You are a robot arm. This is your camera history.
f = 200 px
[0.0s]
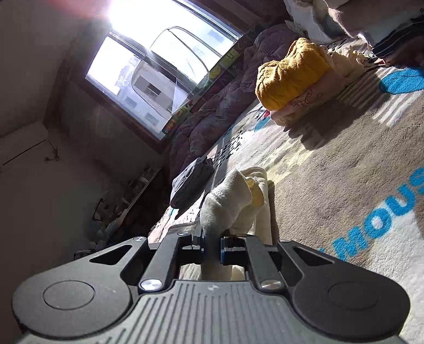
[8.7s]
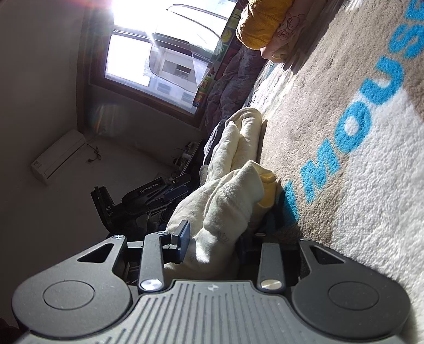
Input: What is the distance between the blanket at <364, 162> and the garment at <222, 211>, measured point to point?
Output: approximately 0.08 m
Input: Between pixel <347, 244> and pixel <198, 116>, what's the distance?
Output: approximately 2.05 m
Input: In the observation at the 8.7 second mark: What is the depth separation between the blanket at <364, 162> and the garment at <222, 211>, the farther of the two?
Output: approximately 0.04 m
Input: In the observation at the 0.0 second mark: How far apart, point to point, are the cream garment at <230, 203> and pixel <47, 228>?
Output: approximately 2.05 m
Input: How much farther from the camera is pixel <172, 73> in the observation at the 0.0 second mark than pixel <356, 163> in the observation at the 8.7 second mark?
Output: 1.70 m
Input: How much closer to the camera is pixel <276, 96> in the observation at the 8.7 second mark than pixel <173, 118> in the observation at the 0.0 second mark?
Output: 1.55 m
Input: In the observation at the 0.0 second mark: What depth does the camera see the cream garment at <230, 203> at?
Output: approximately 0.12 m
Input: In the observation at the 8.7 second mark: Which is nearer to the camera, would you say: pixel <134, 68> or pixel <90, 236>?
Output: pixel <90, 236>
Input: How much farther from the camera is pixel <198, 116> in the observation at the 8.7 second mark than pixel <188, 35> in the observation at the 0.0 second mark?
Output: 0.50 m
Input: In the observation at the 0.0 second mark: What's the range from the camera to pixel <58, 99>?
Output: approximately 1.92 m
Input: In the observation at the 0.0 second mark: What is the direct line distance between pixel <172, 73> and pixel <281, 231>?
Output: approximately 1.90 m
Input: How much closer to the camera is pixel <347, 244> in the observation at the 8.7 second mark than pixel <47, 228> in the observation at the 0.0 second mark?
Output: 1.31 m
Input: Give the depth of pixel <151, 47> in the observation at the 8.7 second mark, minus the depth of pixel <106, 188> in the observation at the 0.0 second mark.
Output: -0.40 m
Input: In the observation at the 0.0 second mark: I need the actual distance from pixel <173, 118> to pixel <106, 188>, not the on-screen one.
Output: approximately 1.14 m
